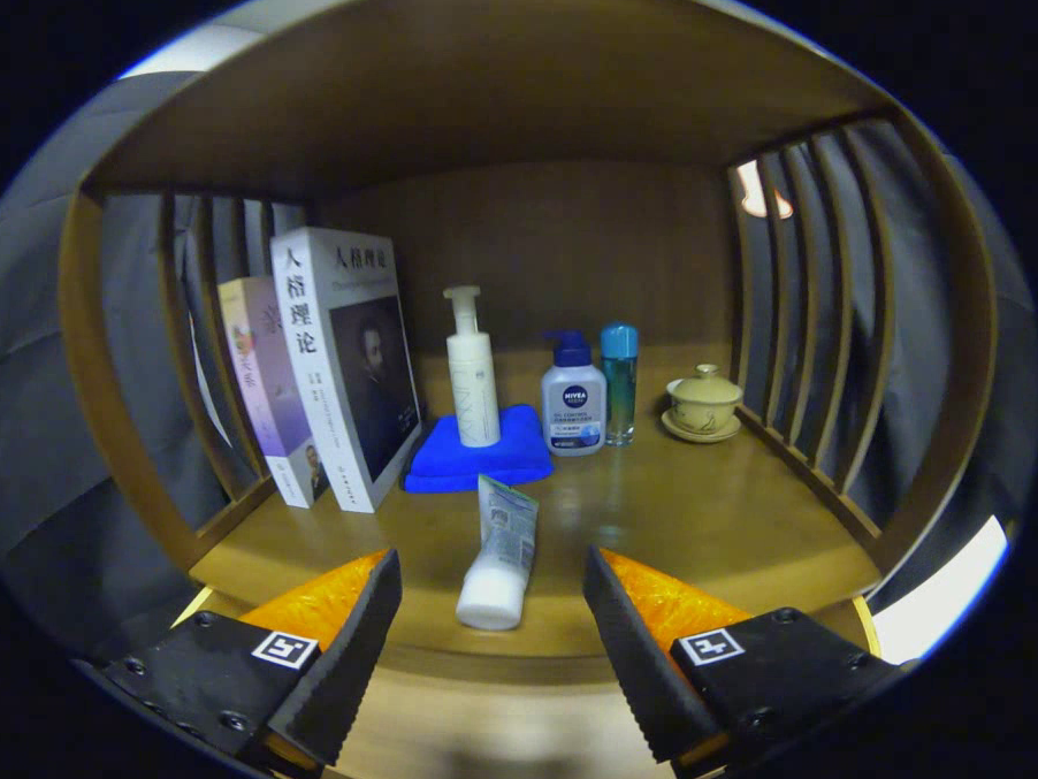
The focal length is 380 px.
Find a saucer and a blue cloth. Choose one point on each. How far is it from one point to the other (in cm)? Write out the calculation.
Saucer: at (691, 436), depth ~ 34.8 cm
Blue cloth: at (445, 468), depth ~ 33.0 cm
Difference in the image plane ~ 24.5 cm
Depth difference = 34.8 - 33.0 = 1.8 cm
Straight-line distance = sqrt(difference in the image plane**2 + depth difference**2) = sqrt(24.5**2 + 1.8**2) = 24.6 cm
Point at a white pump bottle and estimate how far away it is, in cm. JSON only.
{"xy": [471, 361], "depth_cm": 35.1}
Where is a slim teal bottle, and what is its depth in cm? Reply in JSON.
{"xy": [619, 336], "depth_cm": 33.3}
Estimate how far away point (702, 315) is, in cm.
39.9
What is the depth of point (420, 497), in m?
0.32
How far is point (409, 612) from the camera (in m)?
0.20
